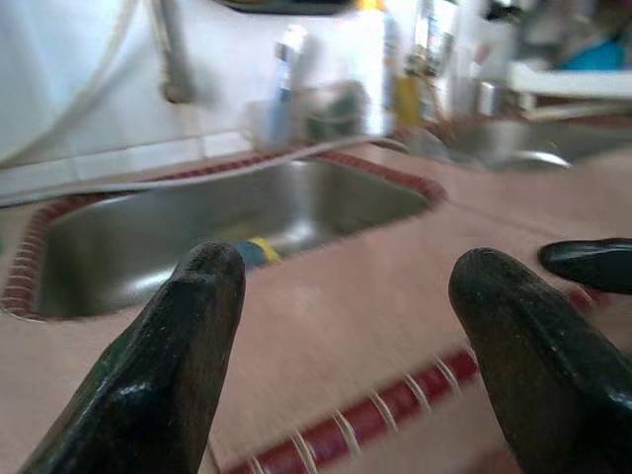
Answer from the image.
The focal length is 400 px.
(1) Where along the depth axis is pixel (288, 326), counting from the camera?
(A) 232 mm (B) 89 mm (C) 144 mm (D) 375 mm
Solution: (A) 232 mm
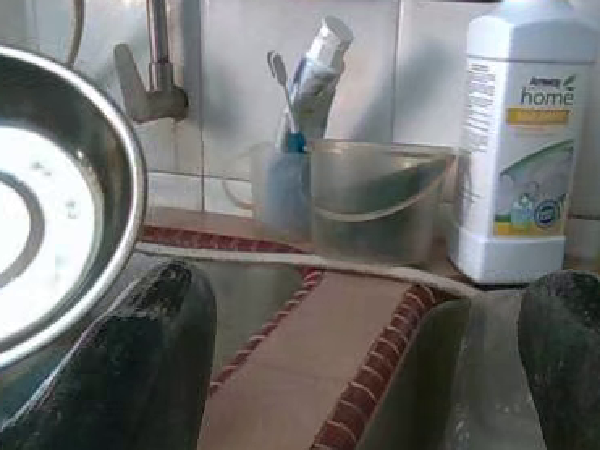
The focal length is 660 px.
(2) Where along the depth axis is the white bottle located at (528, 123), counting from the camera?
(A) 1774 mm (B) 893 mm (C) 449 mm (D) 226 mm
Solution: (C) 449 mm
